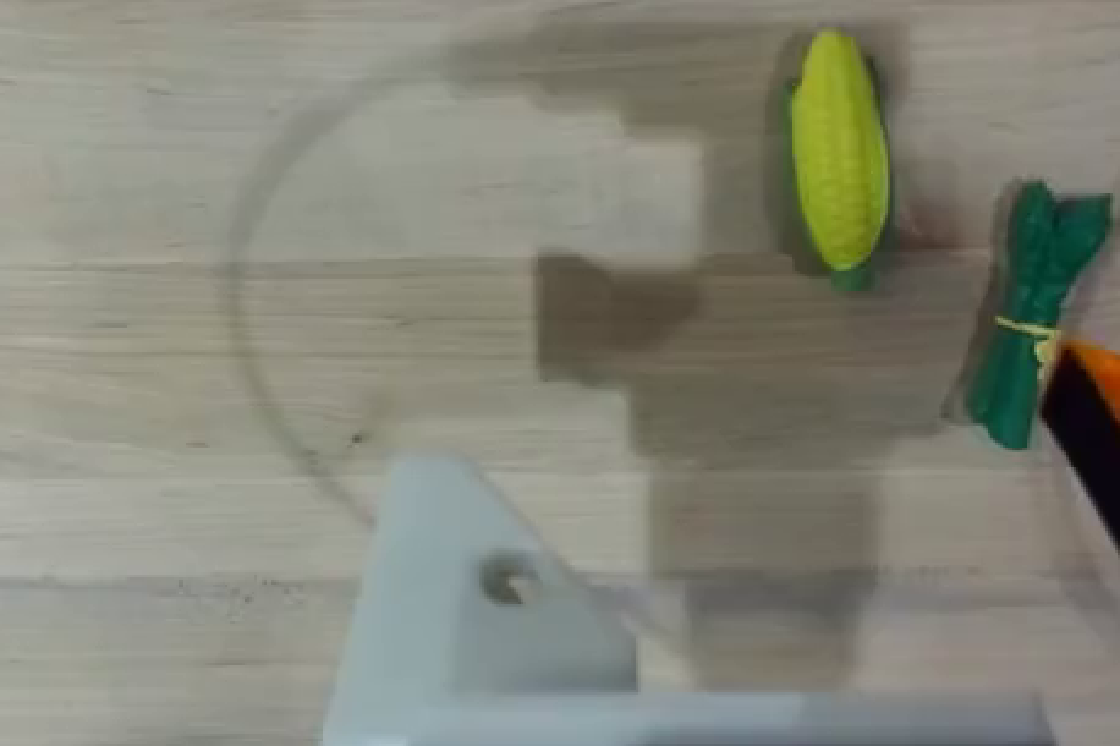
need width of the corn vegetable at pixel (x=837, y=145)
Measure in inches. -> 1.4 in
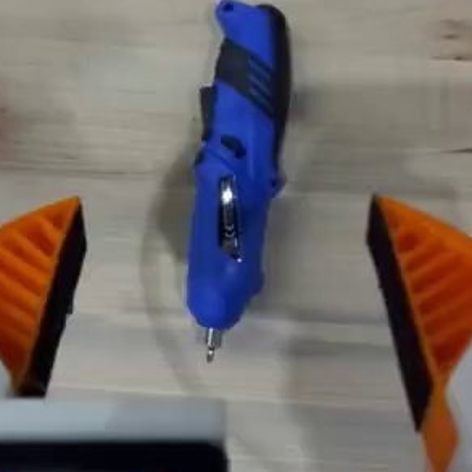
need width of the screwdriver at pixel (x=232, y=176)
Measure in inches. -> 2.1 in
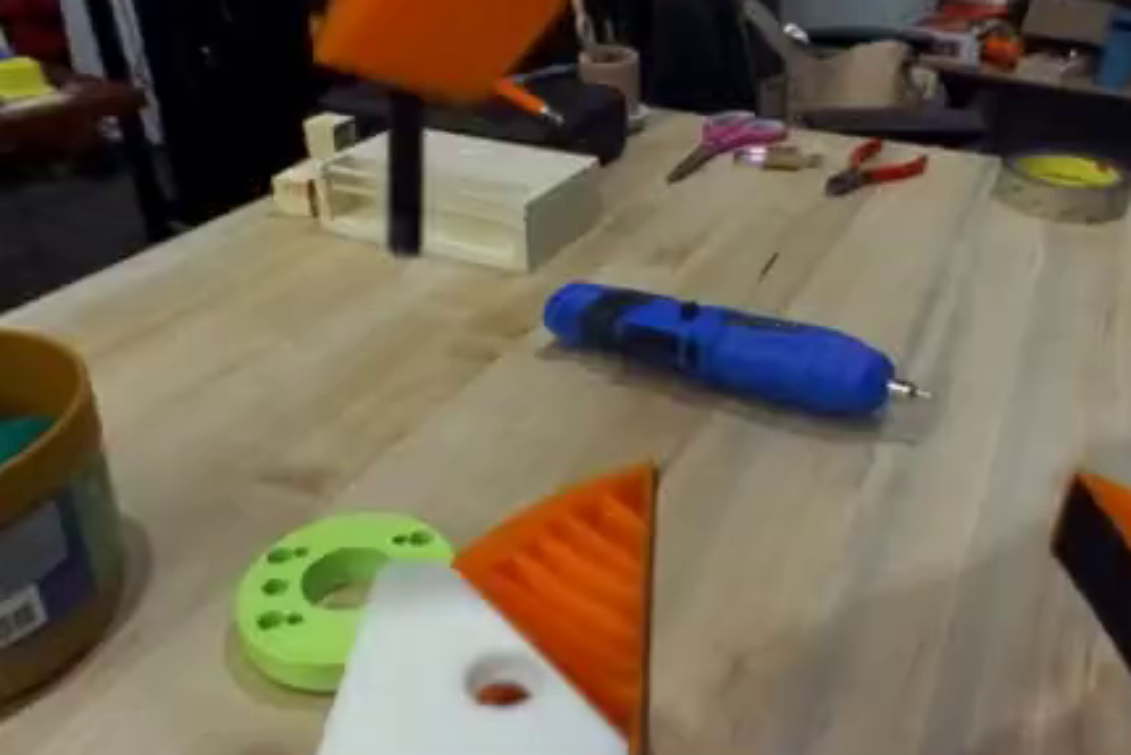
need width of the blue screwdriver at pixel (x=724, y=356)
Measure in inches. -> 1.8 in
